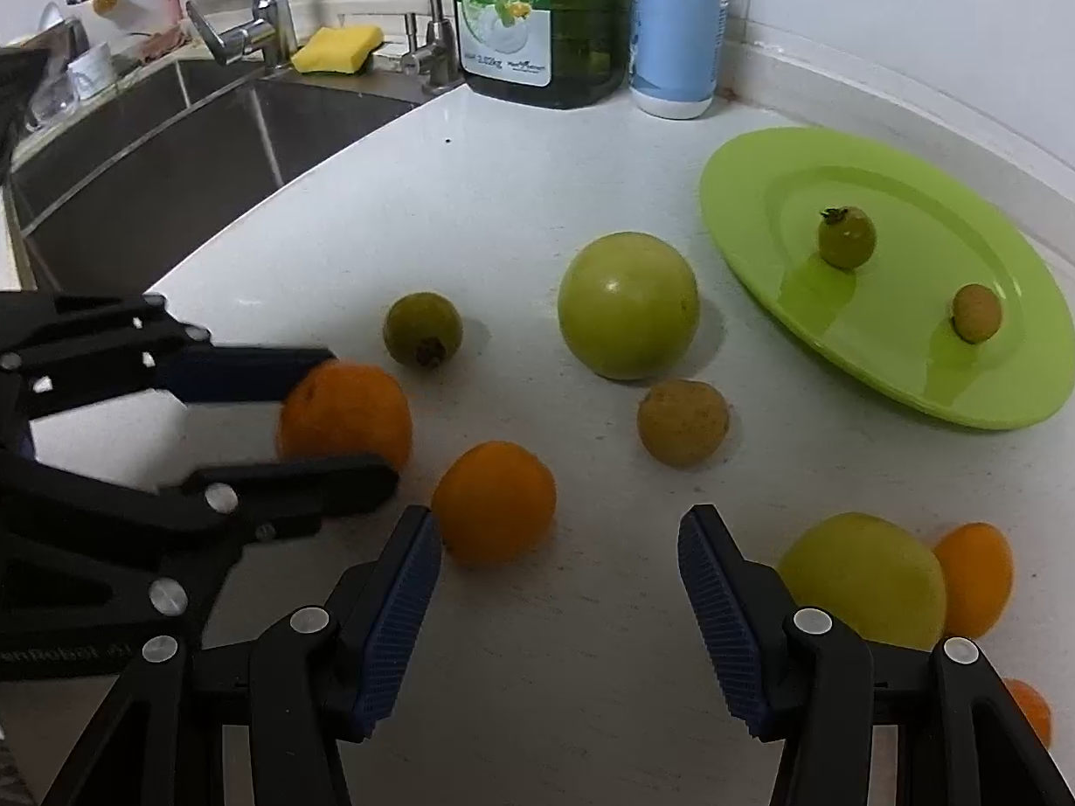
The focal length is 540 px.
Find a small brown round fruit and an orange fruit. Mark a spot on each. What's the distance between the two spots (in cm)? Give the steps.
Small brown round fruit: at (684, 418), depth ≈ 15.4 cm
Orange fruit: at (495, 501), depth ≈ 13.5 cm
Gap across the image ≈ 5.6 cm
Depth gap = 15.4 - 13.5 = 1.9 cm
Straight-line distance = sqrt(gap across the image^2 + depth gap^2) = sqrt(5.6^2 + 1.9^2) = 5.9 cm
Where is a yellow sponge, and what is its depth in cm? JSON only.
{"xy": [335, 51], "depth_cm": 44.0}
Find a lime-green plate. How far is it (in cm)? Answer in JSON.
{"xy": [879, 319], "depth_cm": 20.6}
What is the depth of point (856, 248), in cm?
21.0
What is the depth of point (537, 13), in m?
0.280
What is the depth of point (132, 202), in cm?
43.6
